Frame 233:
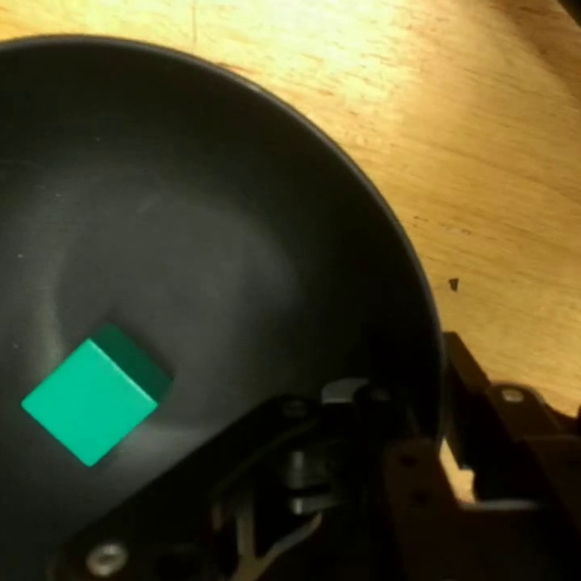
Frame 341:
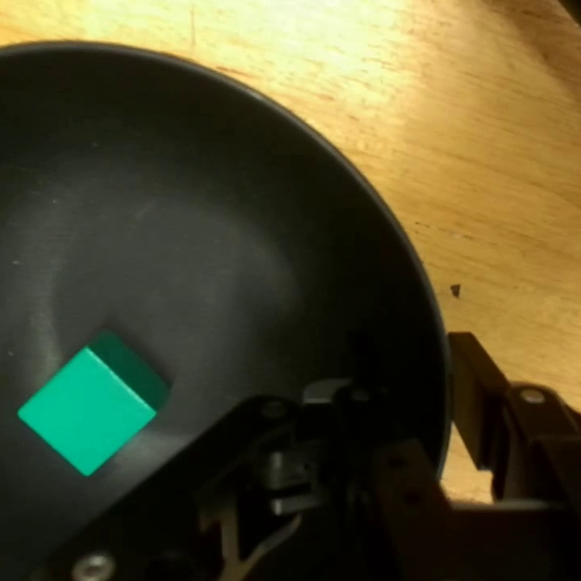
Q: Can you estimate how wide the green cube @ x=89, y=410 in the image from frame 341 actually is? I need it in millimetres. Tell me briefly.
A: Around 38 millimeters, I'd say.
